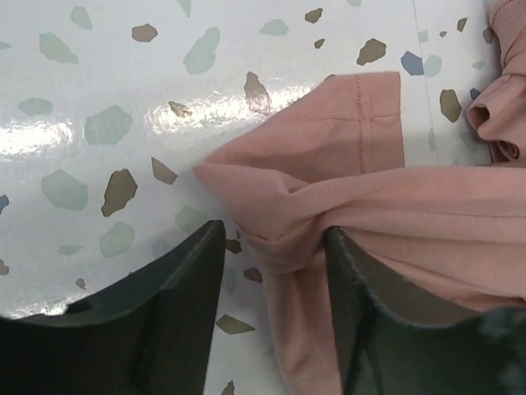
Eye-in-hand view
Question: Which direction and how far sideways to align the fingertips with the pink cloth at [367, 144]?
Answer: Should be 1.8 inches right.

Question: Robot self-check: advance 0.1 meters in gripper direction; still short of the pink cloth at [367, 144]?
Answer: Nope

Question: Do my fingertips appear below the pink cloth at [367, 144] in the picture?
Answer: Yep.

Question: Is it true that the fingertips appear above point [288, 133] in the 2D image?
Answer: Nope.

